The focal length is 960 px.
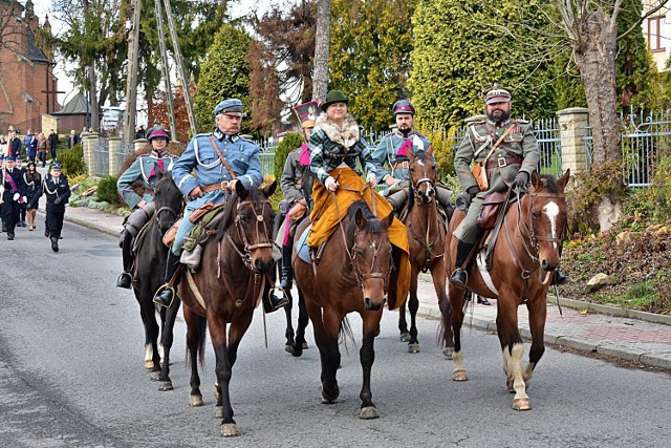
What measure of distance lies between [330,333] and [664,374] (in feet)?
11.8

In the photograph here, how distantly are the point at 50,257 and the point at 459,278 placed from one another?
1464 cm

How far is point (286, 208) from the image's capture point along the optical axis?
38.6 ft

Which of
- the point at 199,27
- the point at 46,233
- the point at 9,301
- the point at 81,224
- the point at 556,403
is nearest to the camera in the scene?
the point at 556,403

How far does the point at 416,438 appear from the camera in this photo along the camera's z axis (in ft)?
24.8

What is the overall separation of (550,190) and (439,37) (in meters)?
16.4

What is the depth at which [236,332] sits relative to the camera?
8.53 metres

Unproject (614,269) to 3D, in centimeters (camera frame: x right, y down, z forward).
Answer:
(419, 68, 1447)

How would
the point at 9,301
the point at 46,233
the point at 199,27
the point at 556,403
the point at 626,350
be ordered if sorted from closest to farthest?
1. the point at 556,403
2. the point at 626,350
3. the point at 9,301
4. the point at 46,233
5. the point at 199,27

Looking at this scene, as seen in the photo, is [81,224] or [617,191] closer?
[617,191]

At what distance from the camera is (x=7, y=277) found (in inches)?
733

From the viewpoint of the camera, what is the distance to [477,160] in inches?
382

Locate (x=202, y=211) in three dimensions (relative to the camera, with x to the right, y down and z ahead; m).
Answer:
(-1.24, -0.12, 9.01)

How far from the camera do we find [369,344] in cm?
834

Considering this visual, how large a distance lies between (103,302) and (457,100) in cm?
1190

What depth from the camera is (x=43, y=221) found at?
32500 millimetres

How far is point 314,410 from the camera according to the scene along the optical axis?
8578 millimetres

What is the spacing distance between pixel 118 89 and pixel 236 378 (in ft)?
169

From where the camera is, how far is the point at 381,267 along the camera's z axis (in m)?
7.94

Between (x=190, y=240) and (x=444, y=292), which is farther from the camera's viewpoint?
(x=444, y=292)

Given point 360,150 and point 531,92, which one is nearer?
point 360,150

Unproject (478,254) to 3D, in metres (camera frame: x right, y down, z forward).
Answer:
(1.40, 0.30, 9.41)

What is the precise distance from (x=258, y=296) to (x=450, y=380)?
2373 mm
